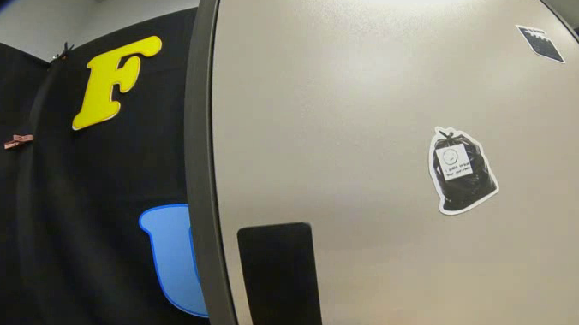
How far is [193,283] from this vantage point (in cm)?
47.4

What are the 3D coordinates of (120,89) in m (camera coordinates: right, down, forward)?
(-0.443, -0.252, 0.628)

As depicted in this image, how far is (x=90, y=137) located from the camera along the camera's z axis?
0.590 meters

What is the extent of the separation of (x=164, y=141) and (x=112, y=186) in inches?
6.70

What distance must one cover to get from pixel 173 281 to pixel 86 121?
53.2 centimetres

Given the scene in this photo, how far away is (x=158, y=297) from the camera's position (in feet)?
1.626

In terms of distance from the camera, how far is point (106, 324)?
46.7cm

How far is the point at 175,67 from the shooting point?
64.4 centimetres

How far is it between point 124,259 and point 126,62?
0.601m

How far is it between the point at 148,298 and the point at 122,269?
3.78 inches

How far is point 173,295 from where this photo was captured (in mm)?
476

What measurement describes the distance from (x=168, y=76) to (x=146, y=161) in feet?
0.831

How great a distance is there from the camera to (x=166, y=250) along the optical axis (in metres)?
0.498

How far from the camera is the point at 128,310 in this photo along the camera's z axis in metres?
0.482

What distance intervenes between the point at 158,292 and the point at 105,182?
315 millimetres

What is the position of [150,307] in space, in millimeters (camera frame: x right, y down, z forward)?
(-324, 343, 489)

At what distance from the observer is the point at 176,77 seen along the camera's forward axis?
63.5 centimetres

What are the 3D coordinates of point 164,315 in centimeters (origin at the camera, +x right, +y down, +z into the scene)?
(-29.0, 36.2, 48.5)
